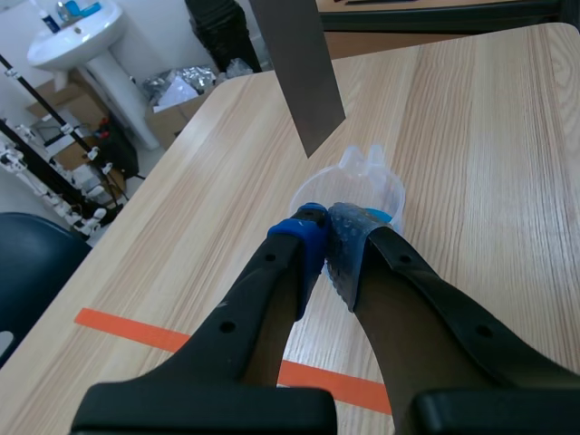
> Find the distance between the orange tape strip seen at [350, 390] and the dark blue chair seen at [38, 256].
54 centimetres
